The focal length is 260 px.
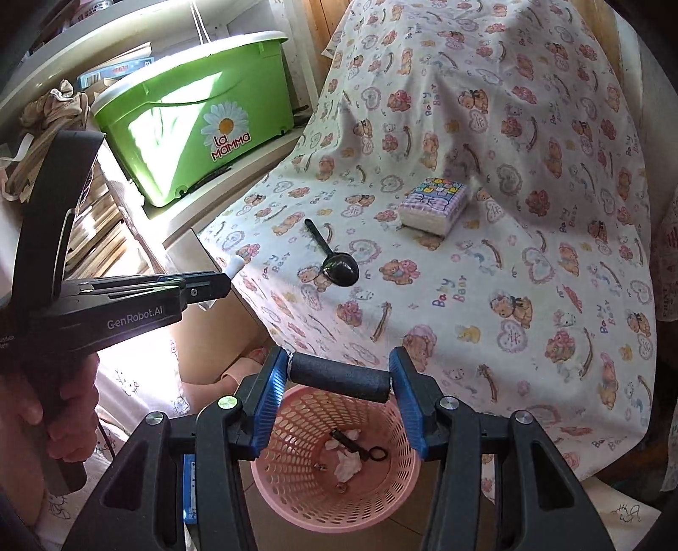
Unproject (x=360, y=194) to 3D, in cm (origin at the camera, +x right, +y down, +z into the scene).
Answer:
(2.8, -11.6, 31.8)

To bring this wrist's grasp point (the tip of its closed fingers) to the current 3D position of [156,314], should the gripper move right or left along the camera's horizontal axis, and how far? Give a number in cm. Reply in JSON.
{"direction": "left", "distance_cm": 8.2}

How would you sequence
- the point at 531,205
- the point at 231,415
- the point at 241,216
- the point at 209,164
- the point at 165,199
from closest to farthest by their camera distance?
the point at 231,415 → the point at 531,205 → the point at 241,216 → the point at 165,199 → the point at 209,164

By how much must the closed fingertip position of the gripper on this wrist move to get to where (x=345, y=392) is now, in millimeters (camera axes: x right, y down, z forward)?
(2, 12, -17)

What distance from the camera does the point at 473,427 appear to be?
6.0 cm

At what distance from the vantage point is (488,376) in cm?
14.3

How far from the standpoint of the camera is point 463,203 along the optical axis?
241mm

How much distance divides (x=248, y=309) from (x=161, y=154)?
0.402m

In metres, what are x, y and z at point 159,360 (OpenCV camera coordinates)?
(-0.295, 0.123, 0.342)

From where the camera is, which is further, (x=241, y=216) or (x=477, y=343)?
(x=241, y=216)

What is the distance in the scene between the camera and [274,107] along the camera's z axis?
1.584 feet

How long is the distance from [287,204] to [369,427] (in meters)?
0.457

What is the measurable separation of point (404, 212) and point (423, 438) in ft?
0.711

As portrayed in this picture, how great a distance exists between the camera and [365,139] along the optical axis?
0.325 m

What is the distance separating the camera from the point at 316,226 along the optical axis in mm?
284

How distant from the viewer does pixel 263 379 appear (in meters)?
0.089

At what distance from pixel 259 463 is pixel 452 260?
0.373 meters

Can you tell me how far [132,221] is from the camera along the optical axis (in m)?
0.313

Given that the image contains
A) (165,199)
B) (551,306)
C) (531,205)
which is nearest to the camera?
(551,306)

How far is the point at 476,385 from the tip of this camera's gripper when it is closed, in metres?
0.101

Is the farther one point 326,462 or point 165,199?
point 326,462

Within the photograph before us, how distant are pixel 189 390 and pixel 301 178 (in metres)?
0.447

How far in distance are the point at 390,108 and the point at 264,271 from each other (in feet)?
0.831

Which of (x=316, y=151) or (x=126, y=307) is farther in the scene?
(x=316, y=151)

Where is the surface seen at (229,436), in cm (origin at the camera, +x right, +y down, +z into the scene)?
(-3.2, 4.4, 6.2)

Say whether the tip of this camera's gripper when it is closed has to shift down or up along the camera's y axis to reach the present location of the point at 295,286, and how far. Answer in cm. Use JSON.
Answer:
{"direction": "up", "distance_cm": 3.6}

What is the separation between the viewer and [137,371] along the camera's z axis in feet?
0.923
